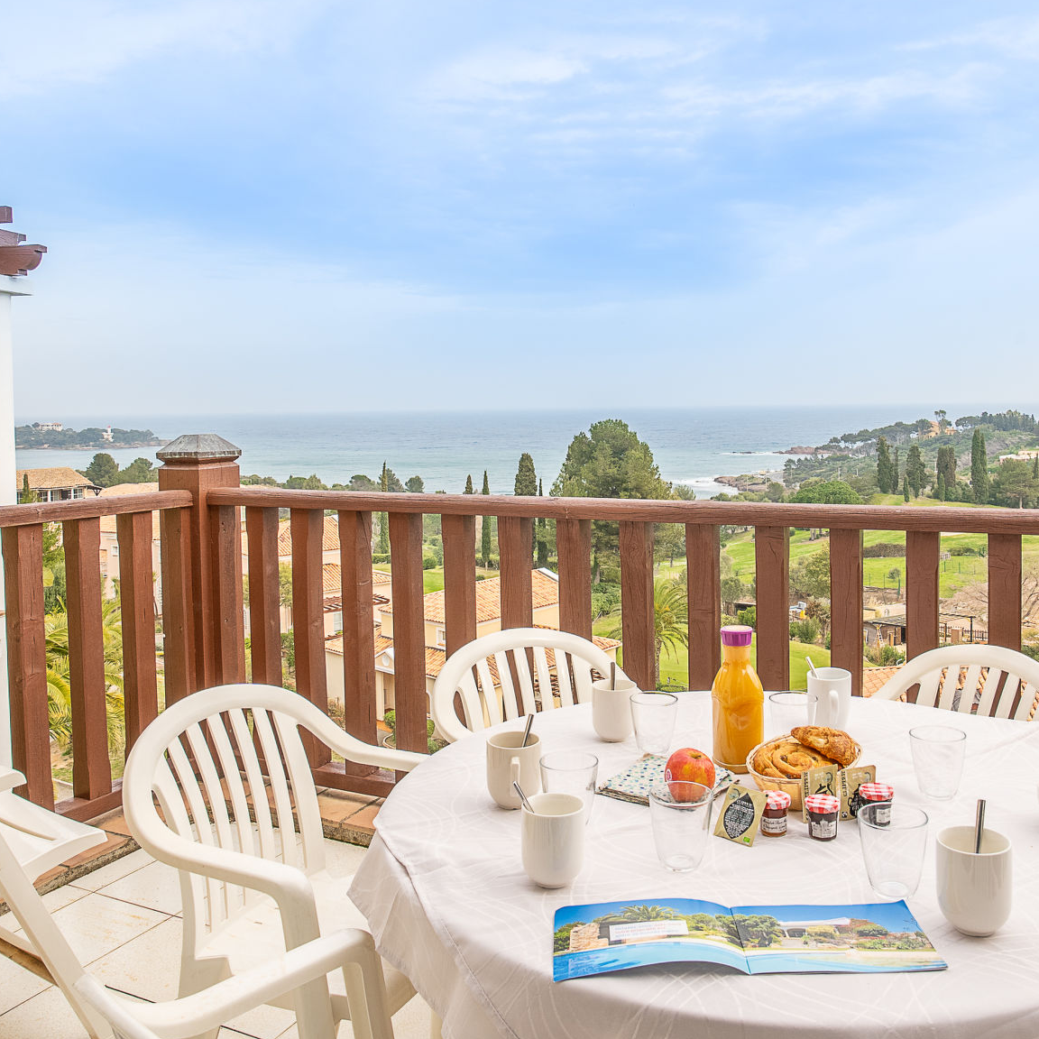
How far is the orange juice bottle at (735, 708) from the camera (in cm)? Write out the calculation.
Edge pixels: (738, 625), (738, 773)
Physical size ≈ 25.1 cm
Size in the image = 773 − 625 = 148 px
Focal length ≈ 900 px
Distance = focal length × physical size / size in the image = 900 × 25.1 / 148 = 152.6 cm
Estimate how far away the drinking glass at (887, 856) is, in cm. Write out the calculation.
Edge pixels: (891, 800), (891, 898)
Physical size ≈ 11.7 cm
Size in the image = 898 − 800 = 98 px
Distance = focal length × physical size / size in the image = 900 × 11.7 / 98 = 107.4 cm
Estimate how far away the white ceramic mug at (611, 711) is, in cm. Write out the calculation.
Edge pixels: (618, 675), (618, 741)
Physical size ≈ 12.2 cm
Size in the image = 741 − 675 = 66 px
Distance = focal length × physical size / size in the image = 900 × 12.2 / 66 = 166.4 cm
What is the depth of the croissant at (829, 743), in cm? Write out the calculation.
Edge pixels: (798, 726), (856, 759)
Physical size ≈ 10.4 cm
Size in the image = √((856 − 798)² + (759 − 726)²) = 67 px
Distance = focal length × physical size / size in the image = 900 × 10.4 / 67 = 139.7 cm
